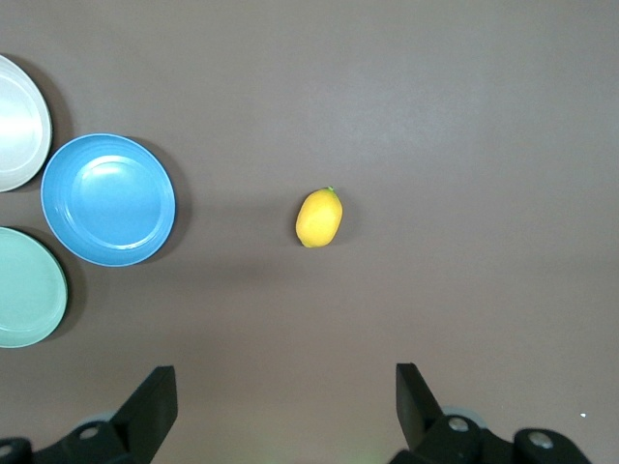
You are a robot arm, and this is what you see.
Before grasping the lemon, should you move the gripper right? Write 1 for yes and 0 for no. 1
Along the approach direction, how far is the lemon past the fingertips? 0.360 m
